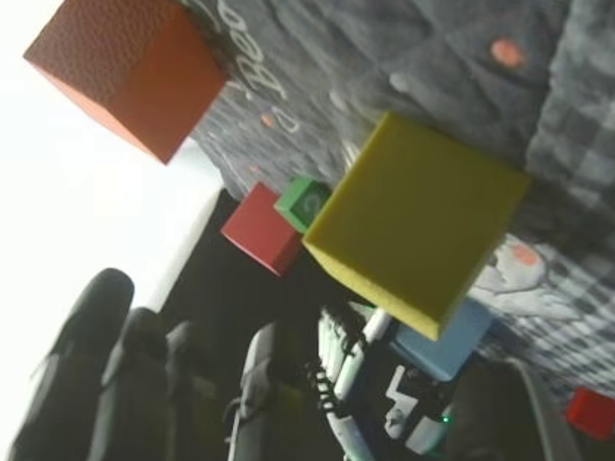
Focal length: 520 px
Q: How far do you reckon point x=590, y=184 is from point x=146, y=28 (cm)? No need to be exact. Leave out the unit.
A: 17
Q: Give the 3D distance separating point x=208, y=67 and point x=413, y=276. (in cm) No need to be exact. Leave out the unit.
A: 14
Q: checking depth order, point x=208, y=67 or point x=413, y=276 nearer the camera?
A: point x=413, y=276
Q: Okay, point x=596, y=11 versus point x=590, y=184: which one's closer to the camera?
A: point x=596, y=11
